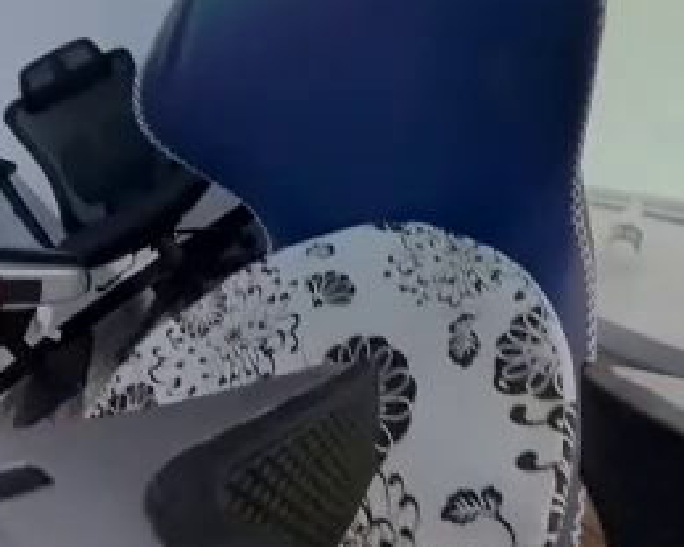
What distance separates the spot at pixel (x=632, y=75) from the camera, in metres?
Approx. 0.548 metres.
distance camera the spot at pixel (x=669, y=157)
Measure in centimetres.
Approx. 59.0 centimetres.
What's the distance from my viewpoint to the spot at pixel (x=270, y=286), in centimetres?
Approx. 39.2 centimetres.
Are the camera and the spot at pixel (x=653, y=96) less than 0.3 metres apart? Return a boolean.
False
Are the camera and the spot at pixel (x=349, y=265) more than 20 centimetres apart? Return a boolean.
True
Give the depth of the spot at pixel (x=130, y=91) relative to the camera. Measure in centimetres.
Approx. 130.2 centimetres.
